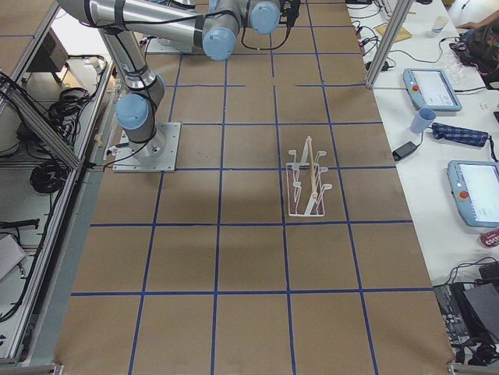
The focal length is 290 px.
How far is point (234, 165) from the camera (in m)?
1.188
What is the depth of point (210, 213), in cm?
108.4
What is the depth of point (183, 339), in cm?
88.0
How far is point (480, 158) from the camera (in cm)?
127.9
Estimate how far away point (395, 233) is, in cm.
103.6
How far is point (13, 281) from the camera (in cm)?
160.1
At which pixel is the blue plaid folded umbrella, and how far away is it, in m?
(442, 132), 1.324 m
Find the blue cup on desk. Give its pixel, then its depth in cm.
(424, 117), 130.3 cm
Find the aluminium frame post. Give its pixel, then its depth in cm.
(400, 16), 109.9 cm
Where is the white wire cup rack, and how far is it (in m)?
(306, 191), 1.112 m
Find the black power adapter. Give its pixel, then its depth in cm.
(409, 146), 130.0 cm
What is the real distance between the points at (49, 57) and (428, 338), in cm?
283.1
